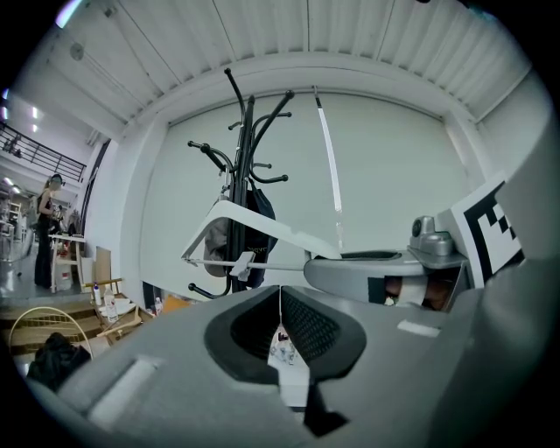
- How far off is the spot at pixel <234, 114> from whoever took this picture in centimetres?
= 102.9
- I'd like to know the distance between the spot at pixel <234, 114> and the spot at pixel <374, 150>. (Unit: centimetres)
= 127.5
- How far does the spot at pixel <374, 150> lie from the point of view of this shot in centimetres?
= 79.0
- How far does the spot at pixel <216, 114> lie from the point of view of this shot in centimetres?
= 107.3
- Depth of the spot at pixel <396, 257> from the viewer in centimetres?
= 9.0
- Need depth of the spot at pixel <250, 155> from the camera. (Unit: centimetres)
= 33.8
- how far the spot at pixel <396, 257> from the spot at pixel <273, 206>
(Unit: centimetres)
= 75.7
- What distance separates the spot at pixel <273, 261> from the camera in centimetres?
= 77.5
